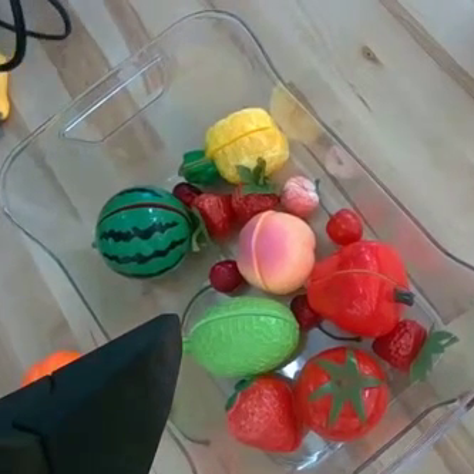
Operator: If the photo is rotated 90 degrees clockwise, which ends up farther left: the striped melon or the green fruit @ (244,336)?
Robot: The green fruit
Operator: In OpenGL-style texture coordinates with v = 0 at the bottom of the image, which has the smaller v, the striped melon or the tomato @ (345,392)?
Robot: The tomato
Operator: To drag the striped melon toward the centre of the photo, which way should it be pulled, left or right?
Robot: Right
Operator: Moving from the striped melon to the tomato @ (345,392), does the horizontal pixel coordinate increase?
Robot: Yes
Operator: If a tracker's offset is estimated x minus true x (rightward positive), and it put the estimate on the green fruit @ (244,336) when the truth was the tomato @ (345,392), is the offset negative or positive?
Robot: Negative
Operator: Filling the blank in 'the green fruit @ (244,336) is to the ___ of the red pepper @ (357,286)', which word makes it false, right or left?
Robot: Right
